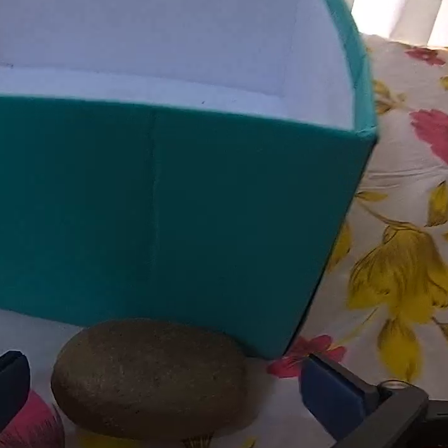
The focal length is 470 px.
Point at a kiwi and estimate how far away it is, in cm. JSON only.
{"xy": [150, 376], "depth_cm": 14.3}
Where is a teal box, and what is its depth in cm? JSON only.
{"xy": [43, 187], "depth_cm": 13.1}
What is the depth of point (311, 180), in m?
0.114
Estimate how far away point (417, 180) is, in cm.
25.6
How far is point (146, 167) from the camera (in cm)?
11.9
